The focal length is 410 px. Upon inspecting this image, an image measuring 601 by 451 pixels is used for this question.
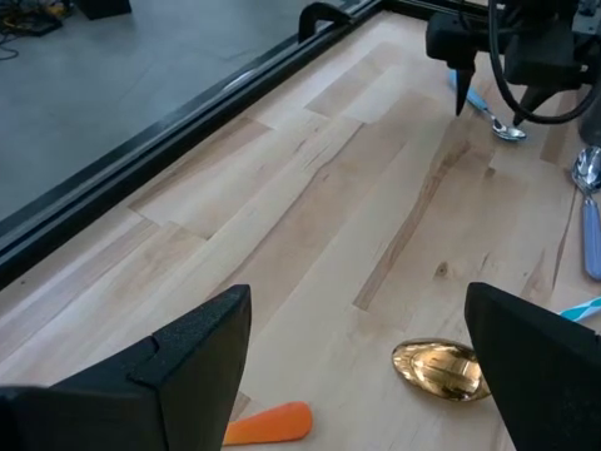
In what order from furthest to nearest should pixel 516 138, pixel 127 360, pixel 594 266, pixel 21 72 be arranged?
pixel 21 72
pixel 516 138
pixel 594 266
pixel 127 360

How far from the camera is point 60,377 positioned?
0.27 meters

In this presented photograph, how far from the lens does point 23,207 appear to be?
1704mm

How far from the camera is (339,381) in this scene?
0.878ft

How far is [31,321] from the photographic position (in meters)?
0.30

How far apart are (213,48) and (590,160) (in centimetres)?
260.2

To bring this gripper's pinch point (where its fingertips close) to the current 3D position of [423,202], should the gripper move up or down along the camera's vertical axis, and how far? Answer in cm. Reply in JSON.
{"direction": "up", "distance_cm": 4.2}

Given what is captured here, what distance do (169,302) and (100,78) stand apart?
2487mm

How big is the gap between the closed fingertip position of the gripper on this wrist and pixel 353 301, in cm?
20.5

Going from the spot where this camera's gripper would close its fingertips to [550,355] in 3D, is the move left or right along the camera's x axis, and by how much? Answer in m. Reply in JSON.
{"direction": "right", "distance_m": 0.029}

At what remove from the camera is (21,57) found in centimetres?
254.4

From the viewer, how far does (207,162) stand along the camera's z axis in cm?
41.8

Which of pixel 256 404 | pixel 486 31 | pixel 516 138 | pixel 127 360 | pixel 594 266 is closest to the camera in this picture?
pixel 127 360

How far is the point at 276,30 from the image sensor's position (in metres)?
2.79

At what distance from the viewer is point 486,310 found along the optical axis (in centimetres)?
9.3

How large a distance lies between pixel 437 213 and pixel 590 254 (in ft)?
0.43

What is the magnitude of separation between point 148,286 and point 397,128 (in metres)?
0.31

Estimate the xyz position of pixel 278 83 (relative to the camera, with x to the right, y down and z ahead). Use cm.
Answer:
(-2.7, -18.1, 52.0)

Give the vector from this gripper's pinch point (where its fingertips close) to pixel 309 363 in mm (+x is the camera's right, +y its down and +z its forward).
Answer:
(-10, 74, 167)

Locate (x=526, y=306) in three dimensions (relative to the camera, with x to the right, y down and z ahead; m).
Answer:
(0.050, 0.018, 0.086)

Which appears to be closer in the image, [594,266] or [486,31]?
[594,266]

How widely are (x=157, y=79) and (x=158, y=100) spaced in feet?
0.72

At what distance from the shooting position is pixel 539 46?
342 mm

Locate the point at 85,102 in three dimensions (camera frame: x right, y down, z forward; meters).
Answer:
(-1.138, -0.656, 2.216)

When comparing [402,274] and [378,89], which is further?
[378,89]

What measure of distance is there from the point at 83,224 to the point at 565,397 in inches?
14.78

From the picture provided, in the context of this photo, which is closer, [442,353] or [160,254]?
[442,353]
